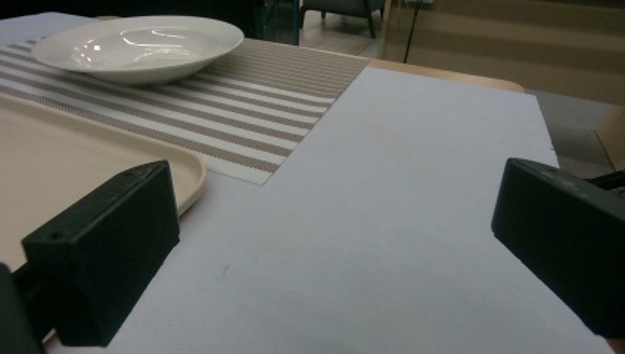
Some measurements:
farther from camera: pixel x=310, y=24 or pixel x=22, y=40? -> pixel x=310, y=24
Measure the straight-line distance from pixel x=420, y=47 to pixel x=319, y=81. In centimeters, please. Digits only. -> 123.8
Estimate how far from the lens pixel x=294, y=328 is. In centimeters, please. Digits only. -> 14.1
Which one is less deep in the scene, pixel x=420, y=47 or pixel x=202, y=146? -> pixel x=202, y=146
Estimate how far from the lens pixel x=319, y=81 is. In centimeters, please. Digits only. -> 36.9
Compute the depth of pixel x=566, y=50 in camera coordinates. In centimeters, please. Digits only. -> 125.7
